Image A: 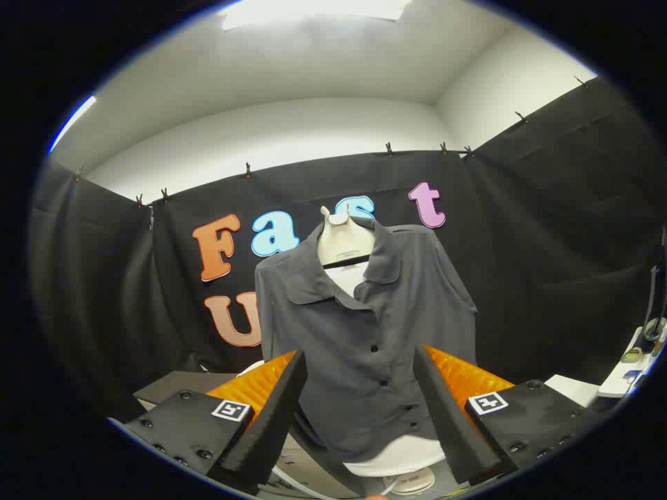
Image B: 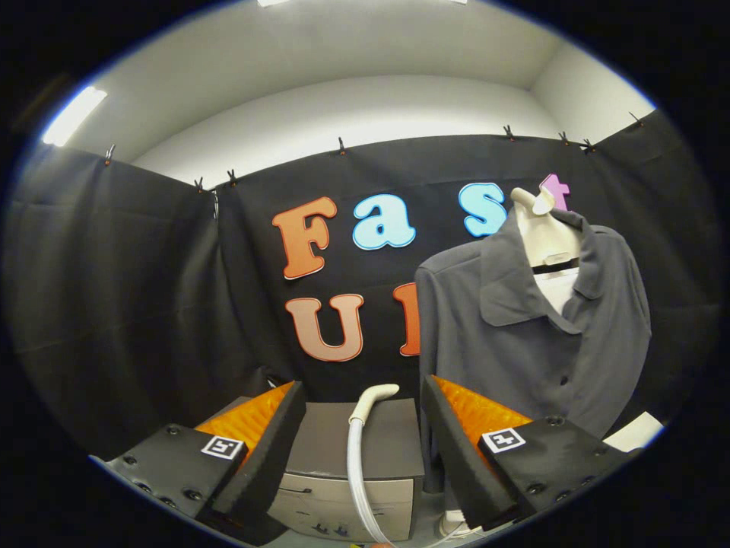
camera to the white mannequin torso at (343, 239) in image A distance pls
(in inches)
18.6
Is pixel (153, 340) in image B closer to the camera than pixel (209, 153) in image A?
yes
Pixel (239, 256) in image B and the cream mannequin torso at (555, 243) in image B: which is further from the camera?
pixel (239, 256) in image B
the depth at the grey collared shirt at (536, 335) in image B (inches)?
11.0
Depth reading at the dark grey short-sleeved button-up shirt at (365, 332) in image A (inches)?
15.9
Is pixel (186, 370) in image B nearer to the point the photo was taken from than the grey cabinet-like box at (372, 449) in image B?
no
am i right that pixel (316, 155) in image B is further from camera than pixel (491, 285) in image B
yes
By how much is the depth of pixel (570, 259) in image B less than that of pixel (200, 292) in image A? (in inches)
31.3
